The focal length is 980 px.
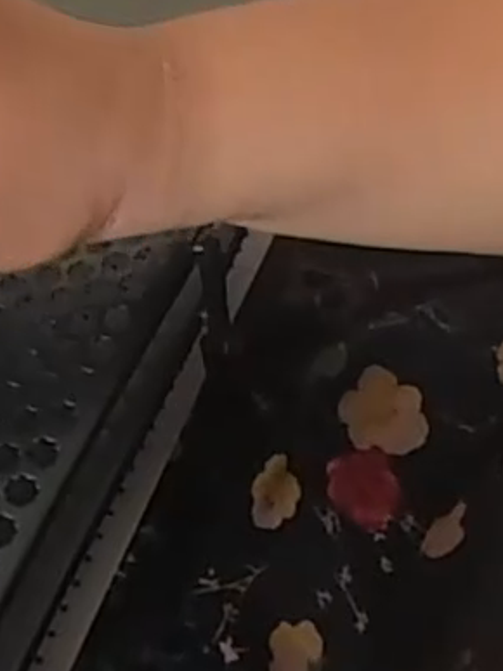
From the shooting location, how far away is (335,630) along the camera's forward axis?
35.9 cm

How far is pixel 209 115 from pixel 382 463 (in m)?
0.181

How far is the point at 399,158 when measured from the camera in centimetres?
25.7

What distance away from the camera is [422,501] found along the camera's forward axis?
36.7 cm

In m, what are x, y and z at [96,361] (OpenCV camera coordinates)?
(-0.045, 0.008, 0.282)

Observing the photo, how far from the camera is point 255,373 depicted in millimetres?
394

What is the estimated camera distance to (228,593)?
0.355 metres

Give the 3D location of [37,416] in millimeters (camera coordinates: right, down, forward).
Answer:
(-60, 23, 271)

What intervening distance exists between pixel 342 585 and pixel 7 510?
0.497 feet

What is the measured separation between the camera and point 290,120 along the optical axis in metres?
0.245

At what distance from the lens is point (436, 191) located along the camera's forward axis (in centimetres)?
27.1

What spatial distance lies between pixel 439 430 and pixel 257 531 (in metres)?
0.081

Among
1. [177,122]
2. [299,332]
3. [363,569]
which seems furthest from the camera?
[299,332]

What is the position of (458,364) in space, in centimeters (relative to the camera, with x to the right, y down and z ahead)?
(8.3, 1.2, 39.6)

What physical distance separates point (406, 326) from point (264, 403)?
0.069m

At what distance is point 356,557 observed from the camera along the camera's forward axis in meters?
0.366

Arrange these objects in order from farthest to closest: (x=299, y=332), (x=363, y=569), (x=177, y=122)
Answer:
1. (x=299, y=332)
2. (x=363, y=569)
3. (x=177, y=122)

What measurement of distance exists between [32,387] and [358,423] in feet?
0.494

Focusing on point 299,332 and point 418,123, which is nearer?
point 418,123

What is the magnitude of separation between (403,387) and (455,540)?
0.076m

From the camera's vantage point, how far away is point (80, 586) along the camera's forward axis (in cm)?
31.9
